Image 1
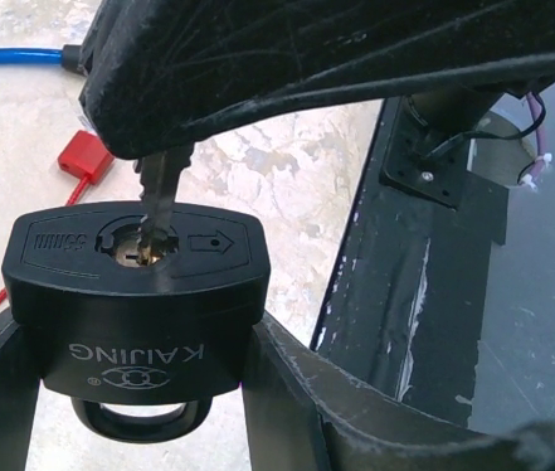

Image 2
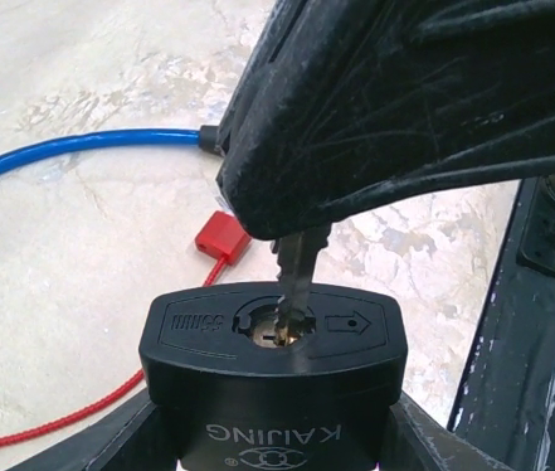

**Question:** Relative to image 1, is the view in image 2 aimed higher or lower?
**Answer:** Higher

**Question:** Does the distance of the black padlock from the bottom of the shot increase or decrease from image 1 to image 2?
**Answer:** Decrease

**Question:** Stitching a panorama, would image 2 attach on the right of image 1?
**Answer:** No

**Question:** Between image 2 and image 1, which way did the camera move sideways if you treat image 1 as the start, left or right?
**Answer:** Left

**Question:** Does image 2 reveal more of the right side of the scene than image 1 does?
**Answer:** No

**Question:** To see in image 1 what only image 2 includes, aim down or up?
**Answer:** Up

